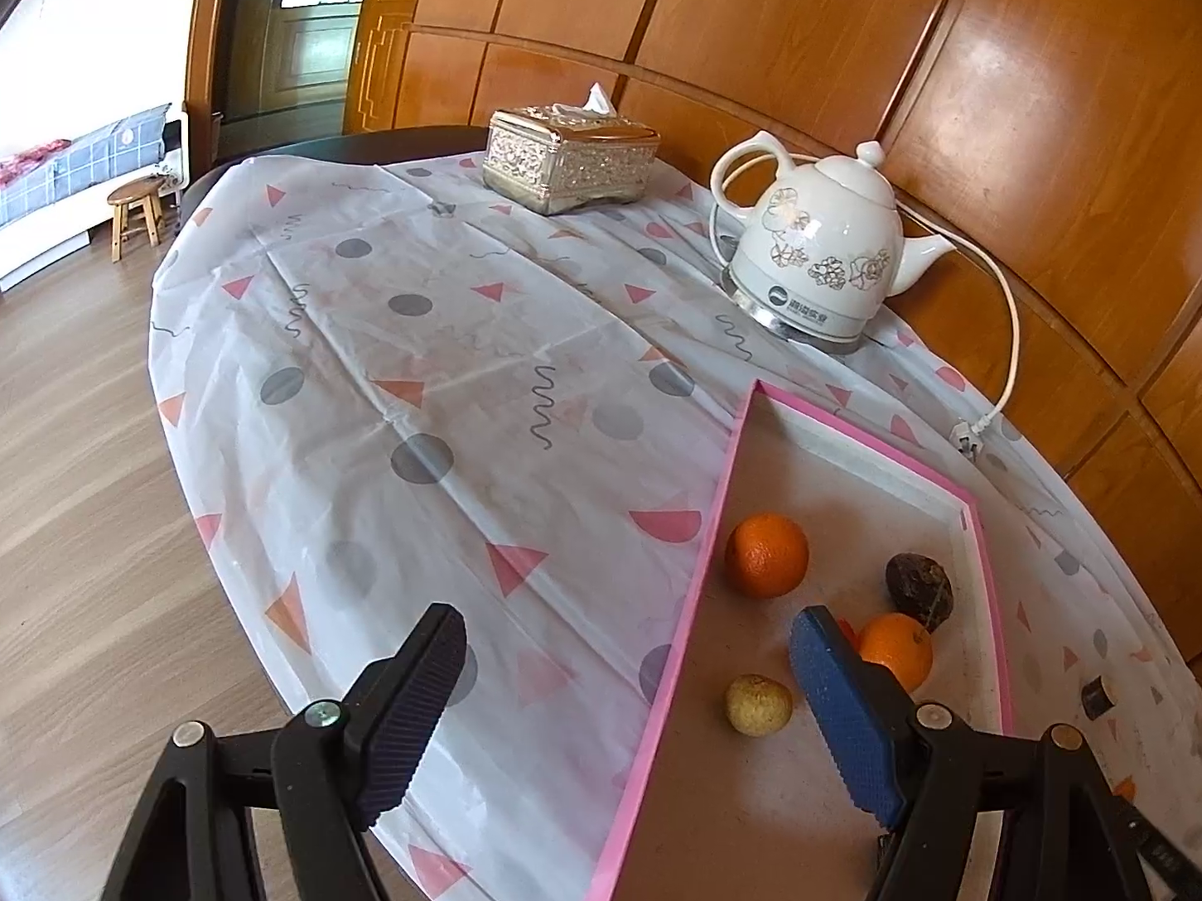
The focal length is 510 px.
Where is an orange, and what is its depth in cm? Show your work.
Pixel: (765, 558)
Edges: (766, 513), (766, 597)
Apparent span = 597 - 513 = 84 px
Physical span: about 3.7 cm
Distance from the camera = focal length * physical span / apparent span = 510 * 3.7 / 84 = 22.5 cm
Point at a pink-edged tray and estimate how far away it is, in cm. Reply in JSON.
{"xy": [738, 853], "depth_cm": 14.7}
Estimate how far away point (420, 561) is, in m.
0.195
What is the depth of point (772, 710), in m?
0.168
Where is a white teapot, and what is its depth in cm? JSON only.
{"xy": [821, 255], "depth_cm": 37.4}
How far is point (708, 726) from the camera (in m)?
0.181
